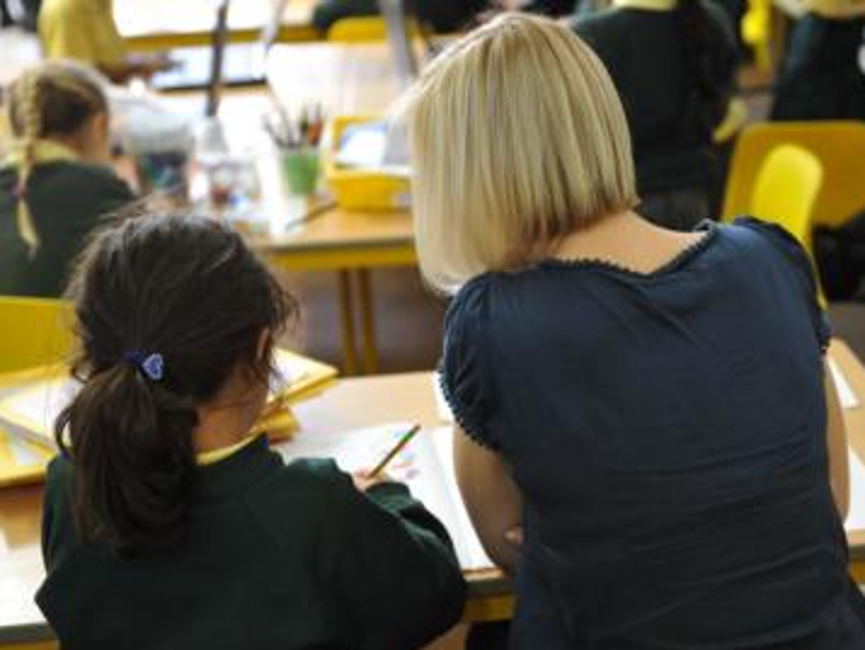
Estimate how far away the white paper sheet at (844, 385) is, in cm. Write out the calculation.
Endpoints: (826, 359), (853, 407)
Physical span ≈ 8.0 cm
Apparent span = √((853 − 826)² + (407 − 359)²) = 55 px
Focal length ≈ 1400 px
Depth = focal length × physical span / apparent span = 1400 × 8.0 / 55 = 203.6 cm
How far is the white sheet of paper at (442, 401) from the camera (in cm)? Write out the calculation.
Endpoints: (433, 373), (448, 422)
Physical span ≈ 7.4 cm
Apparent span = √((448 − 433)² + (422 − 373)²) = 51 px
Depth = focal length × physical span / apparent span = 1400 × 7.4 / 51 = 203.1 cm
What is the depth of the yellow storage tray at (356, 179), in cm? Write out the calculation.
Endpoints: (366, 115), (366, 211)
Physical span ≈ 21.1 cm
Apparent span = 211 − 115 = 96 px
Depth = focal length × physical span / apparent span = 1400 × 21.1 / 96 = 307.7 cm
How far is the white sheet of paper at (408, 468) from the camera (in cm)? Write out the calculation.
Endpoints: (290, 442), (494, 567)
Physical span ≈ 31.5 cm
Apparent span = √((494 − 290)² + (567 − 442)²) = 239 px
Depth = focal length × physical span / apparent span = 1400 × 31.5 / 239 = 184.5 cm
